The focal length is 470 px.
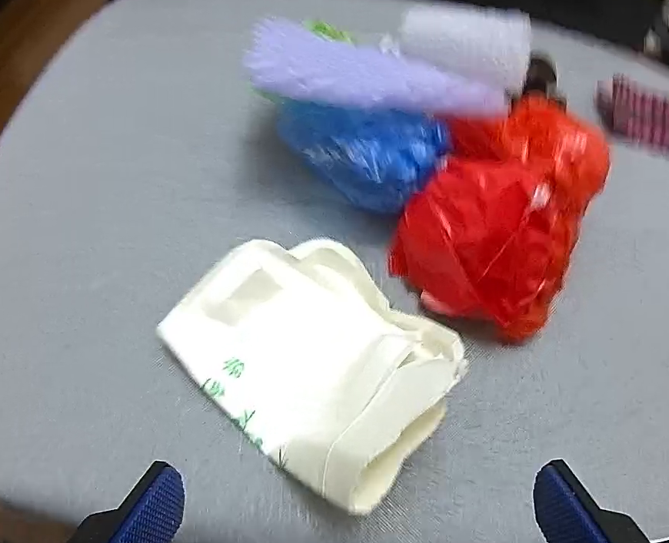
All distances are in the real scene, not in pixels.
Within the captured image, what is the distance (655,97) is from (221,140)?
1.097 ft

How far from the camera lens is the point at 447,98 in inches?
8.85

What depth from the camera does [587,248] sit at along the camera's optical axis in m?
0.25

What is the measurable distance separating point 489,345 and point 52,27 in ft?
4.38

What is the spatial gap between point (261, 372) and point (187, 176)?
13.4 cm

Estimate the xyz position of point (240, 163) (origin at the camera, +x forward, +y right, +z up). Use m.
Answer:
(0.266, -0.054, 0.063)

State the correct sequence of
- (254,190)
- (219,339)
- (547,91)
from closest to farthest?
(219,339) < (254,190) < (547,91)

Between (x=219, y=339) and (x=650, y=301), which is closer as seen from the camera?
(x=219, y=339)

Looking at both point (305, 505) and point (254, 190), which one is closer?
point (305, 505)

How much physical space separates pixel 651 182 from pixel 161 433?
0.35 m

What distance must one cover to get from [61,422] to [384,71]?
22.5cm

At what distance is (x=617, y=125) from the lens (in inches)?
12.34

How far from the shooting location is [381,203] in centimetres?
23.3

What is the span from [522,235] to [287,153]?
144 mm

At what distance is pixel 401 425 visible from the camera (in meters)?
0.15

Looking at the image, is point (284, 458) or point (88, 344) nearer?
point (284, 458)

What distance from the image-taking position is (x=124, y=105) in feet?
0.96

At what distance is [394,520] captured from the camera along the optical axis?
0.17 meters

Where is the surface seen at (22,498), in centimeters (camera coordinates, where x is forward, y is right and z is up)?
(16.5, -14.7, -9.8)

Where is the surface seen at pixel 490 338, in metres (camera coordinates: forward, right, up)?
(0.218, 0.075, -0.031)

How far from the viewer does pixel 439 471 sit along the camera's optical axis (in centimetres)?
18.5

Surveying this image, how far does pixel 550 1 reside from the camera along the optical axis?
0.38 m

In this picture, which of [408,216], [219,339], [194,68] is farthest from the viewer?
[194,68]
